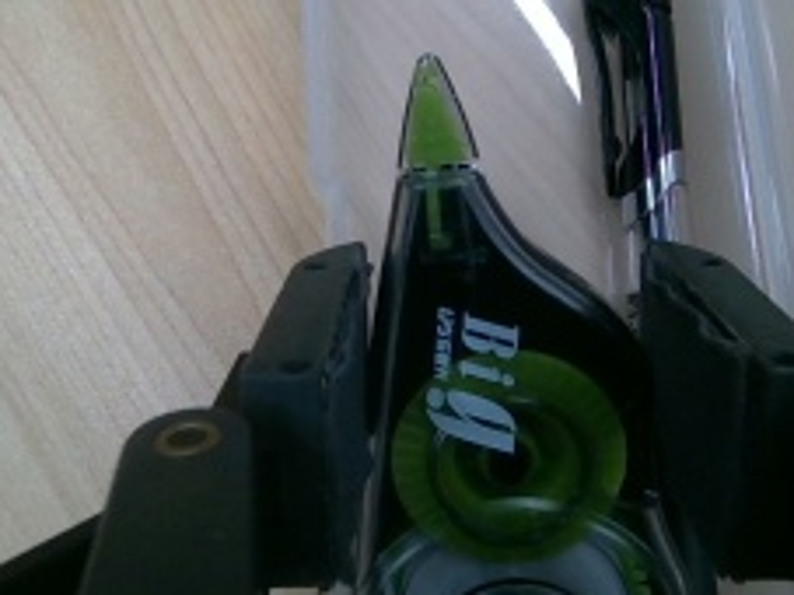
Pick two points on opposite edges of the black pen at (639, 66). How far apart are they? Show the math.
True size ≈ 1.3 cm
Edges: (601, 70), (674, 64)
Size in pixels = √((674 − 601)² + (70 − 64)²) = 73 px
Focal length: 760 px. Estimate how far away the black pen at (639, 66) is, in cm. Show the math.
Depth = focal length × true size / size in pixels = 760 × 1.3 / 73 = 13.5 cm
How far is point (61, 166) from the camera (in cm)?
13.8
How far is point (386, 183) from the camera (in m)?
0.141
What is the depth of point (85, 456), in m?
0.130
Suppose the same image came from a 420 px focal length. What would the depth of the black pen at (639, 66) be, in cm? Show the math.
Depth = focal length × true size / size in pixels = 420 × 1.3 / 73 = 7.5 cm
